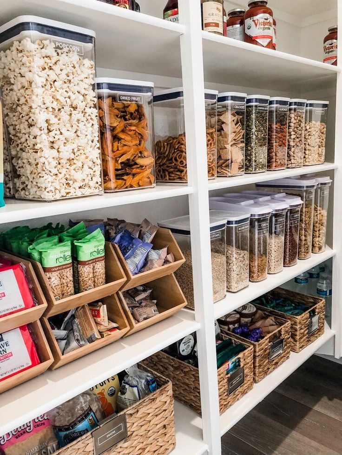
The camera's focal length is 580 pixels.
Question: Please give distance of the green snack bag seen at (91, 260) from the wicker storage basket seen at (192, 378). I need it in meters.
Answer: 0.49

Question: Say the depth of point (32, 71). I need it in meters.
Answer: 1.16

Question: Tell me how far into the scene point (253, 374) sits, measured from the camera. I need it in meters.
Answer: 1.70

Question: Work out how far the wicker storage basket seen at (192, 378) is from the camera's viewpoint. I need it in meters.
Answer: 1.55

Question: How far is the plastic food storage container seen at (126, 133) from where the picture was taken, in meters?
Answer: 1.34

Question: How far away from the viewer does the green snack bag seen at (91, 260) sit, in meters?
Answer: 1.28

